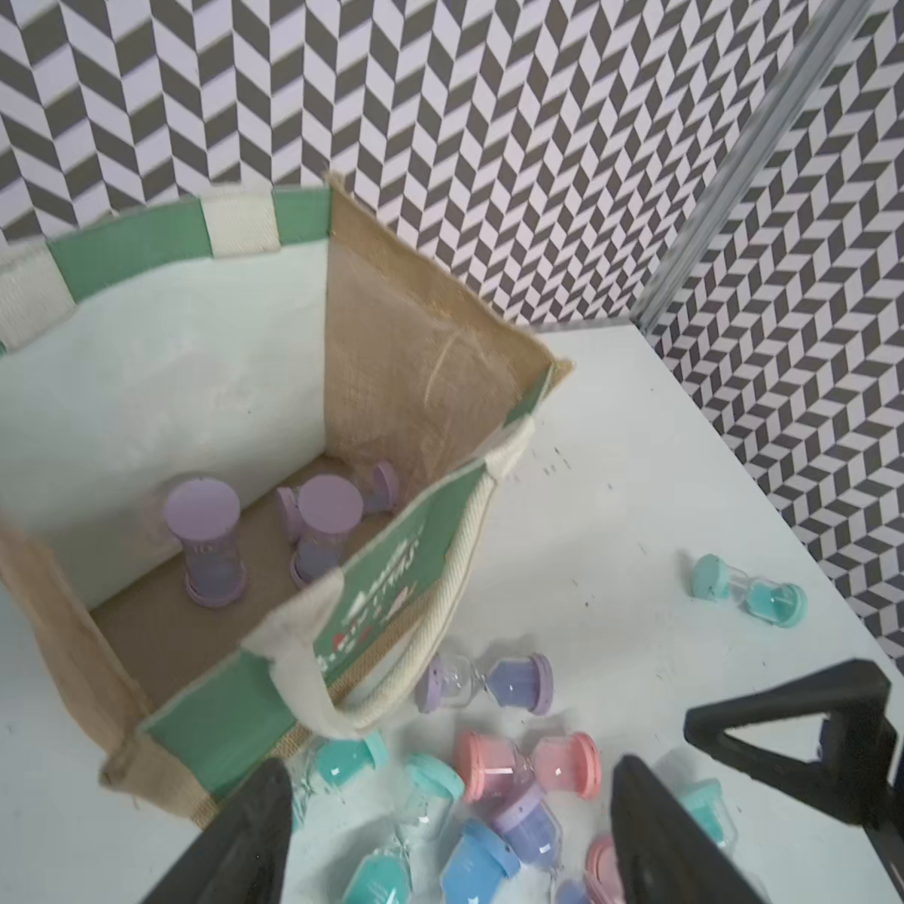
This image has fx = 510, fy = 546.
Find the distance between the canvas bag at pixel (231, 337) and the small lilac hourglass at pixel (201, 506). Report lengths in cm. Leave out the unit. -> 10.4
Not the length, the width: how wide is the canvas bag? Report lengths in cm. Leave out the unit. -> 24.7
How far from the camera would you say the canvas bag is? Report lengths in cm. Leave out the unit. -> 32.8
